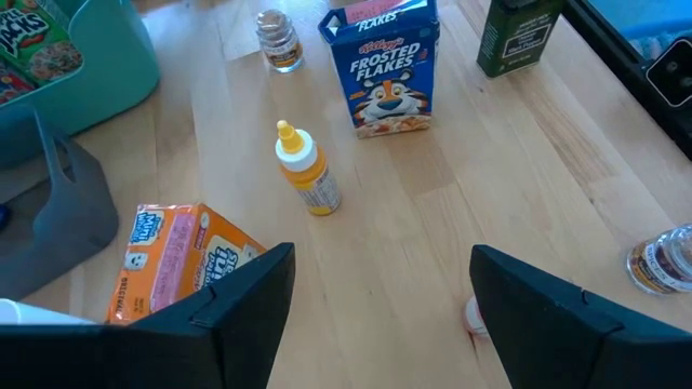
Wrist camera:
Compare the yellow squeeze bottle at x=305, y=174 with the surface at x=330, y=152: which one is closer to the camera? The yellow squeeze bottle at x=305, y=174
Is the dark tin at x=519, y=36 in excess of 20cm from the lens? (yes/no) Yes
